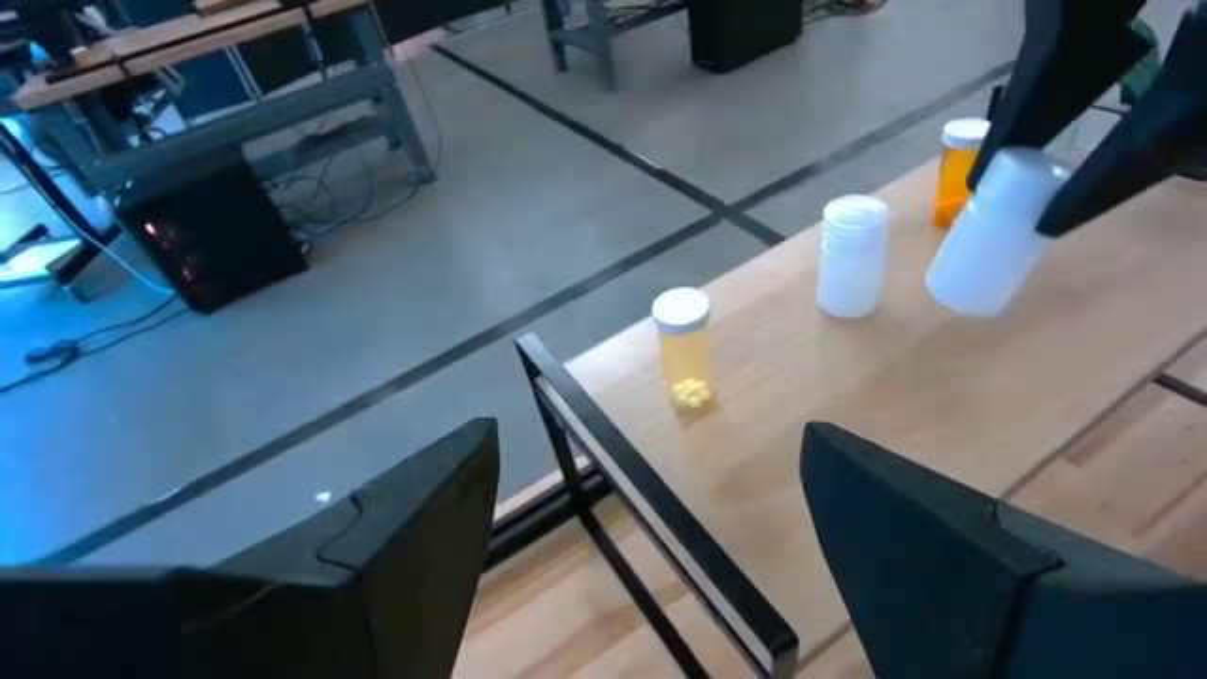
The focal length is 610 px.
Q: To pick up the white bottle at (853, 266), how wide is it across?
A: 1.3 inches
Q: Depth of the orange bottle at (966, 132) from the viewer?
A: 13.9 inches
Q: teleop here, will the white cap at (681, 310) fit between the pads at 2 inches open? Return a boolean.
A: true
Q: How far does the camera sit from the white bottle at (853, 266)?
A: 12.7 inches
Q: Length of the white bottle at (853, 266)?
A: 2.6 inches
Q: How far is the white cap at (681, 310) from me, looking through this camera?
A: 11.0 inches
